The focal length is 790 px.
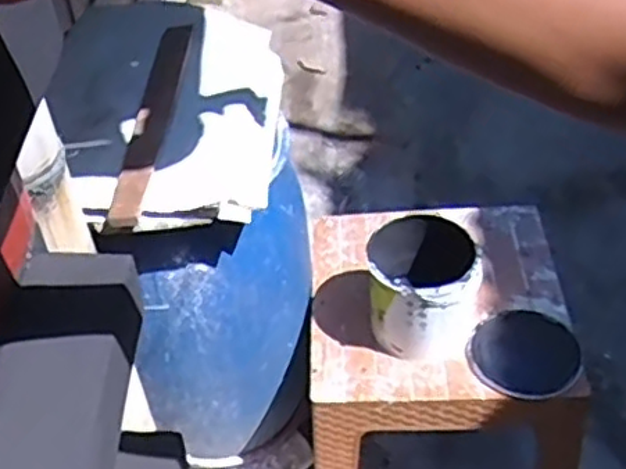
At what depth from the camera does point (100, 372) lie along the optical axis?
598mm

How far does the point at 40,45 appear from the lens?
0.473 metres

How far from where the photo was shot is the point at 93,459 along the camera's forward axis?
0.555 m

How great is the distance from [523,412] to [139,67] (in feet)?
2.918

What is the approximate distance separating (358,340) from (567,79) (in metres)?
1.126

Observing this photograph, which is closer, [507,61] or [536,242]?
[507,61]

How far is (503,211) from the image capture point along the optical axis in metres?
1.640

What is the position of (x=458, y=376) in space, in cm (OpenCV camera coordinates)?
(24.8, 24.3, 137.0)

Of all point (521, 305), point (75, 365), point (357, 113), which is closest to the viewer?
point (75, 365)

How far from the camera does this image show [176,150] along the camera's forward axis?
1.169m

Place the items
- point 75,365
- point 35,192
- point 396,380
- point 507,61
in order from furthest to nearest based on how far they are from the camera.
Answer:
point 396,380 > point 35,192 > point 75,365 > point 507,61

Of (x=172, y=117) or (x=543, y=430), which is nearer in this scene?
(x=172, y=117)

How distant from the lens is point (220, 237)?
1222 mm

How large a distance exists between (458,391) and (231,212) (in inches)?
21.02

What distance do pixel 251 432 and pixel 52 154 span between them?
0.920m

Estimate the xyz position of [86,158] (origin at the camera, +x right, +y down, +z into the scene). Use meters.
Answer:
(-0.344, -0.115, 1.175)

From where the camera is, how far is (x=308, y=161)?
8.461 feet

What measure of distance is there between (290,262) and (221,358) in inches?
8.08

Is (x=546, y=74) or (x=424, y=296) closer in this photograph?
(x=546, y=74)

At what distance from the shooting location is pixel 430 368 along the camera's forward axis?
1.401 metres

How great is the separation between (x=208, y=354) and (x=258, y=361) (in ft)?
0.388

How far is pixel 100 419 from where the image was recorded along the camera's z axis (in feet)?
1.910

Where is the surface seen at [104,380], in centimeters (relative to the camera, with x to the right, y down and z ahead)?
(-16.0, 11.2, 59.9)
